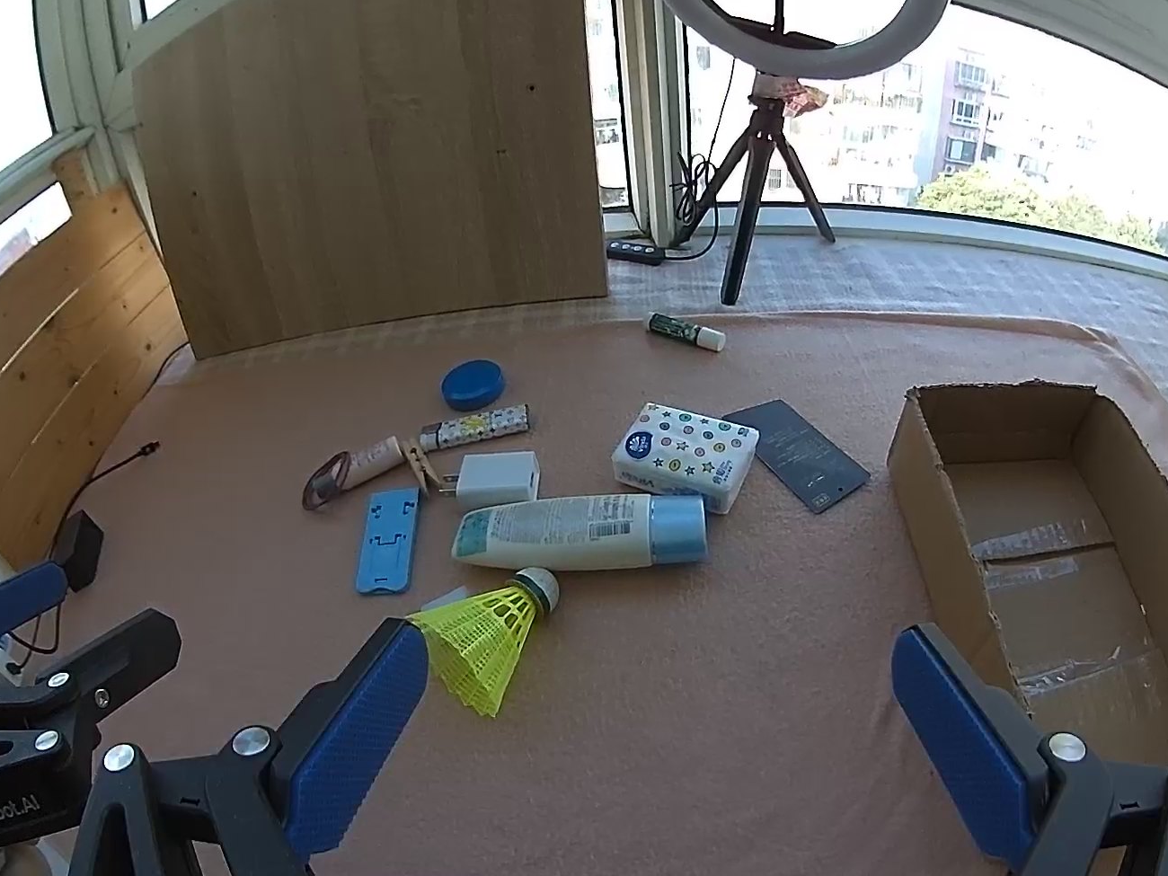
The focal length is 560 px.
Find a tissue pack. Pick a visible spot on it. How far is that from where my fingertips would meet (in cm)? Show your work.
Where the fingertips would meet: pixel (662, 617), depth ≈ 12.9 cm
Tissue pack: pixel (687, 455), depth ≈ 32.4 cm
Forward = object depth - fingertip depth = 32.4 - 12.9 = 19.5 cm
Right of the fingertips ≈ 1.6 cm
Down from the fingertips ≈ -4.2 cm
Distance = √(forward² + right² + down²) = √(19.5² + 1.6² + (-4.2)²) = 20.0 cm
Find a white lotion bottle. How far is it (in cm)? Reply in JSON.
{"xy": [579, 531], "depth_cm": 29.2}
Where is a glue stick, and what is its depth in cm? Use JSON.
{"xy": [687, 331], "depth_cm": 43.7}
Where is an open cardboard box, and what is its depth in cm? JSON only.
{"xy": [934, 489], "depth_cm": 26.2}
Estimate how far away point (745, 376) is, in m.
0.415
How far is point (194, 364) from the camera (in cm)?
52.1
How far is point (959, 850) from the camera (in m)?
0.183
